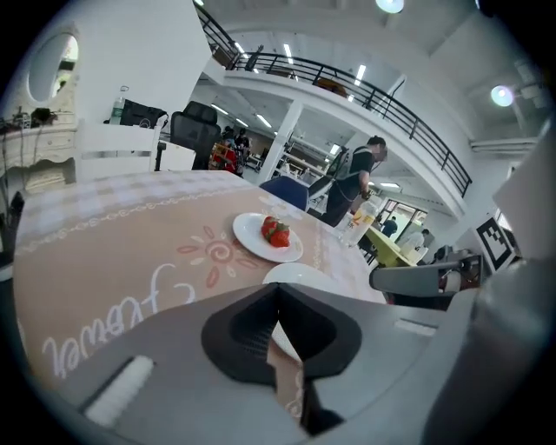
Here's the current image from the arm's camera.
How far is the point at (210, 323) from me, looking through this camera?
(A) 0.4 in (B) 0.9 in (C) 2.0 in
(C)
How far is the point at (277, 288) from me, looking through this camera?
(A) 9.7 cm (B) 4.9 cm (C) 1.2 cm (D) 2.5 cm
(A)
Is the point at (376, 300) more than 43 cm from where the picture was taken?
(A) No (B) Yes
(A)
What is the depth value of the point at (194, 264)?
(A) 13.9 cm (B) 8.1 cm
(A)
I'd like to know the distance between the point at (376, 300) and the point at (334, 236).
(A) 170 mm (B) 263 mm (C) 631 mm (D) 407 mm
(B)
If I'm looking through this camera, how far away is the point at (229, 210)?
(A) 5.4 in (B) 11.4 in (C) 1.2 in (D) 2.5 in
(B)
